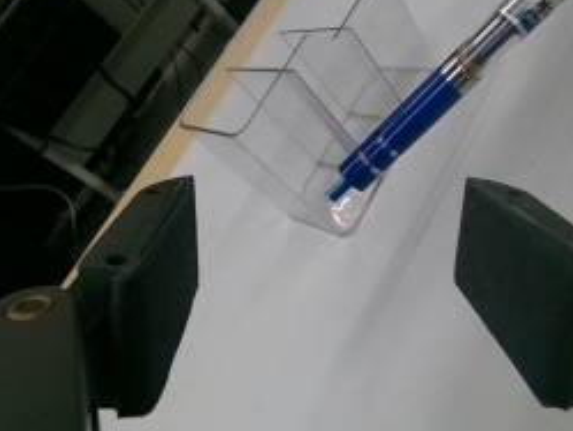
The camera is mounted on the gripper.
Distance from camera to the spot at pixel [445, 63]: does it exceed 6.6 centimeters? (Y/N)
Y
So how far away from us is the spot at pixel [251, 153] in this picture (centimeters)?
approx. 24.1 centimeters
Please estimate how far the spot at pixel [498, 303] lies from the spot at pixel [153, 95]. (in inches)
approx. 87.4 inches
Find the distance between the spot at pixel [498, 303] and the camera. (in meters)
approx. 0.094 meters
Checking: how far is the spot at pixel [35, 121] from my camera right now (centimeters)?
approx. 160.7 centimeters
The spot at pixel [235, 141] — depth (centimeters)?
approx. 23.6 centimeters
